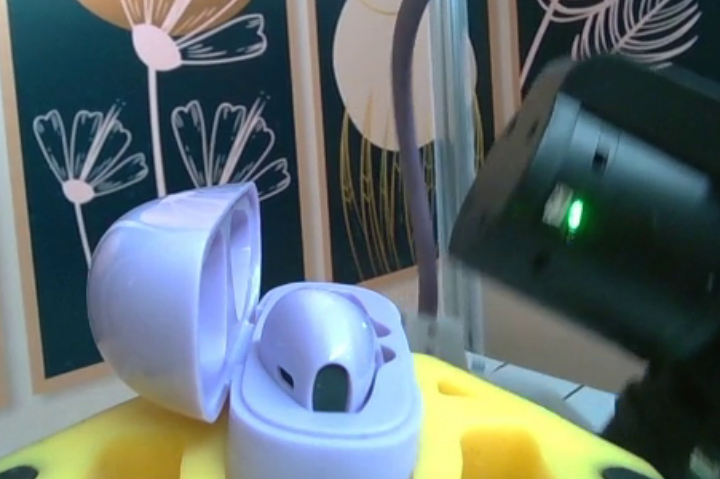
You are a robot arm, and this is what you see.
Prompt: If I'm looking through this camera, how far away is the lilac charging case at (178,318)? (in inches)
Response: 2.5 in

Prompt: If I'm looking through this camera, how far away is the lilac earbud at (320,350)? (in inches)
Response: 2.5 in

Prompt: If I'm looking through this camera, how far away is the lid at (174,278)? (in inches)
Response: 2.6 in

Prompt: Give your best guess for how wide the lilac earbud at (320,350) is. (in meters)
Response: 0.013 m

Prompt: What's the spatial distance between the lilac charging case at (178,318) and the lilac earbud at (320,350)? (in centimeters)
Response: 1.5 cm

